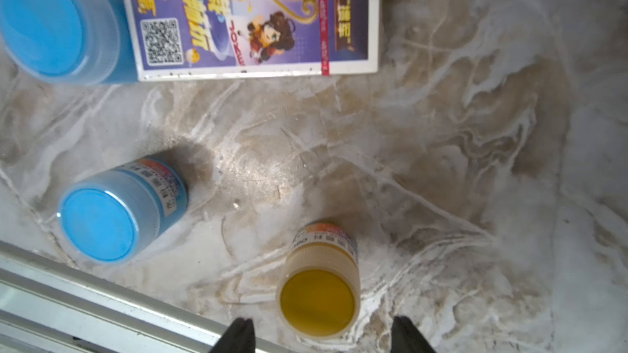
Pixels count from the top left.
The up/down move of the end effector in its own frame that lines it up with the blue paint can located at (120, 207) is 3.1 centimetres up.
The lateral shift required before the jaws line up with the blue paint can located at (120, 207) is 7.7 centimetres to the left.
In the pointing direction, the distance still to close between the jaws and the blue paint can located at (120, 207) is 2.4 centimetres.
